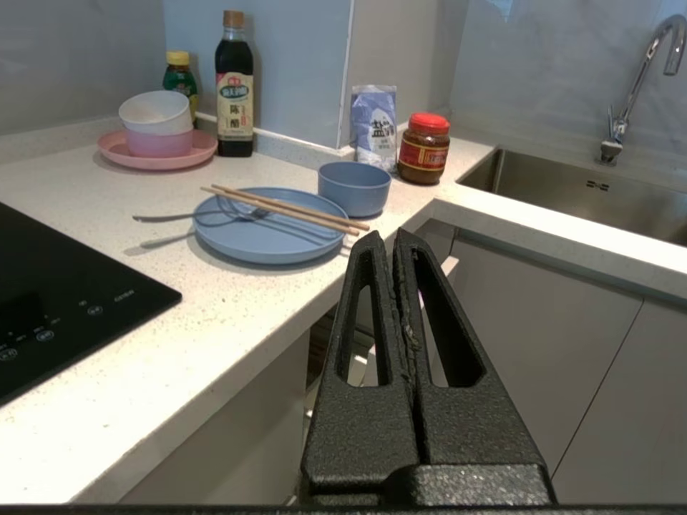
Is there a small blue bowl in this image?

Yes.

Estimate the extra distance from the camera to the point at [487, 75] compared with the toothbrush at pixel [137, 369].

I don't see any toothbrush in this image.

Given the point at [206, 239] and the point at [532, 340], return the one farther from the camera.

The point at [532, 340], I'd say.

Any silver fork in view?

Yes.

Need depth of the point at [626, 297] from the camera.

About 74.2 cm.

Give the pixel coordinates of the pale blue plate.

[268, 232]

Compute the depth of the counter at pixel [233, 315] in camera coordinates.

I'd say 46.9 cm.

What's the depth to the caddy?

I can't see the caddy here.

